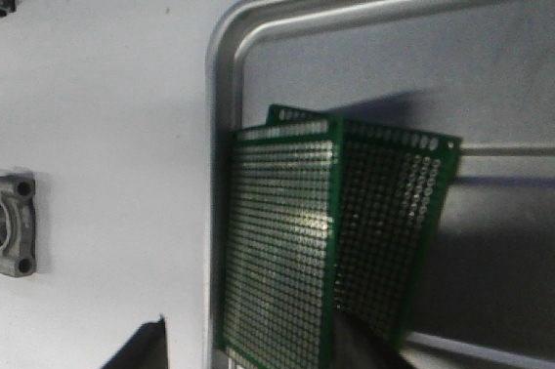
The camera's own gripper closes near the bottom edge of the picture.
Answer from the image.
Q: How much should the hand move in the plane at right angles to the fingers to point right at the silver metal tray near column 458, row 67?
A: 0.052 m right / 0.065 m up
